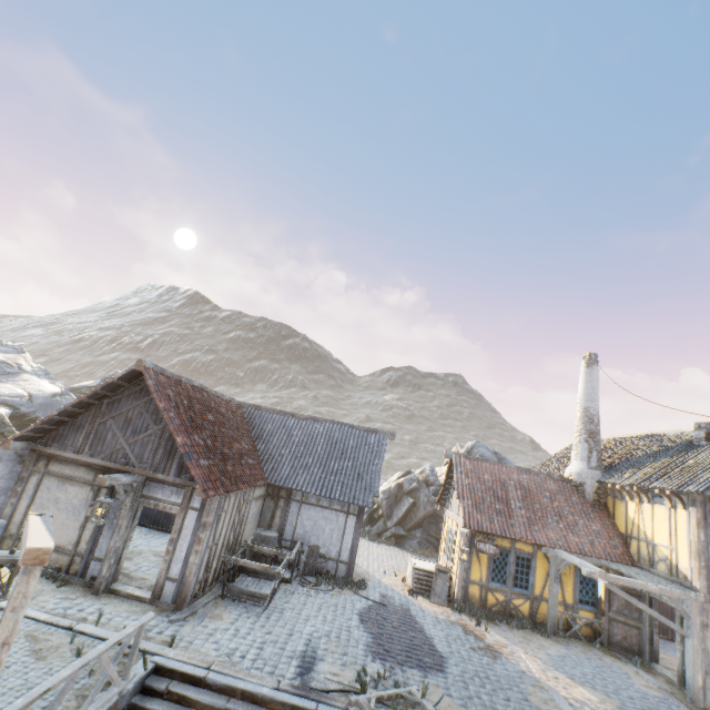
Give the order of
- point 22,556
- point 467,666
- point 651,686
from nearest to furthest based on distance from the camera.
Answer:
point 22,556
point 467,666
point 651,686

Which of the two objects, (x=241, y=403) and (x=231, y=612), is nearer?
(x=231, y=612)

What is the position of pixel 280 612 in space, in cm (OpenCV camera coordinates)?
(-216, 745, 1026)

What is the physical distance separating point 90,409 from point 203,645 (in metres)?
7.04

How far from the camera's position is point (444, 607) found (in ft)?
44.2

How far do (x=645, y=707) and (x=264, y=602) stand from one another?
10650 mm

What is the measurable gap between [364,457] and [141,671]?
32.9ft

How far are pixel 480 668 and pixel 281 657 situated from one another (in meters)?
5.53

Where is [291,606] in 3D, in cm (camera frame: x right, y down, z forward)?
(-194, 766, 1082)

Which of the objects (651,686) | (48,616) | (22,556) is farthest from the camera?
(651,686)

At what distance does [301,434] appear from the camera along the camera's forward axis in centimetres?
1636

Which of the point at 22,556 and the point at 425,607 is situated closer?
the point at 22,556

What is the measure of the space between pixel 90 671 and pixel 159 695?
4.40 ft

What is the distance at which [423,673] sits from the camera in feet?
28.8

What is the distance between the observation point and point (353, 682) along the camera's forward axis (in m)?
7.84

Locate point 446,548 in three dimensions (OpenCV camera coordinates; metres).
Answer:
(4.29, 9.07, 16.64)

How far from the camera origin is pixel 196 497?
32.5 ft

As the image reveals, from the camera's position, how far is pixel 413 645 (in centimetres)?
1009

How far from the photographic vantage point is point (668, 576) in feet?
39.5

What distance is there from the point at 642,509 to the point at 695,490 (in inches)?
129

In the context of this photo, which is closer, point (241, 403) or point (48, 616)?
point (48, 616)

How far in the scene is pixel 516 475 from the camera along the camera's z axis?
1648 cm

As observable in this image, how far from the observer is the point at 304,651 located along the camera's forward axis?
28.2 ft
